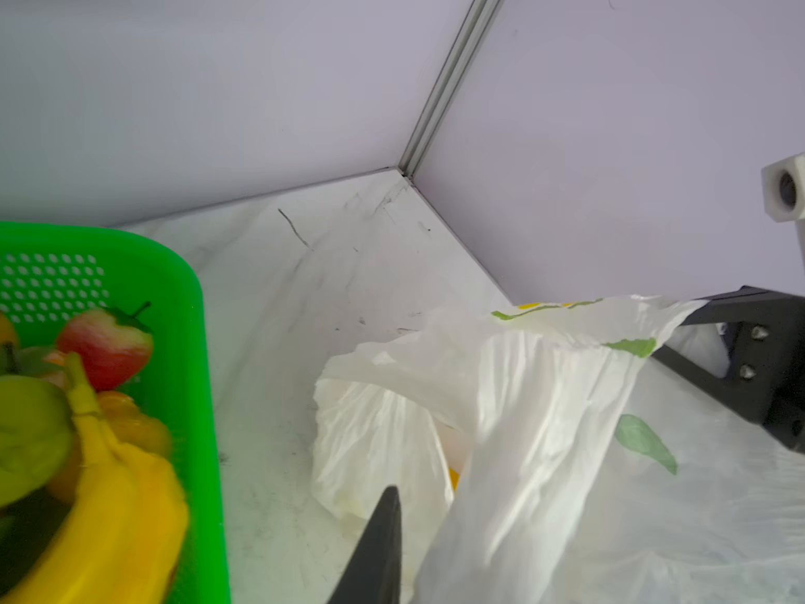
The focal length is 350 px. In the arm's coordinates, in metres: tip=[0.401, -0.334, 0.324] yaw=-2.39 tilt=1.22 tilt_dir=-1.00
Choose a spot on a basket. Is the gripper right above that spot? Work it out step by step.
Basket: at (40, 272)
Spot straight below the gripper: (276, 596)
Gap right in the image ≈ -0.233 m
Gap up in the image ≈ 0.177 m
Image right, in the arm's axes = (cos(yaw), sin(yaw)) = (cos(-2.39), sin(-2.39)) = (-0.731, -0.683)
Image up, in the arm's axes = (-sin(yaw), cos(yaw)) = (0.683, -0.731)
Move = gap right · image right + gap up · image up = -0.233 · (-0.731, -0.683) + 0.177 · (0.683, -0.731) = (0.291, 0.030) m
Target = tip + move = (0.401, -0.334) + (0.291, 0.030) = (0.692, -0.304) m
Length of the move = √(0.291² + 0.030²) = 0.293 m
Lined up (within 0.02 m)? 0.293 ≥ 0.02, so no
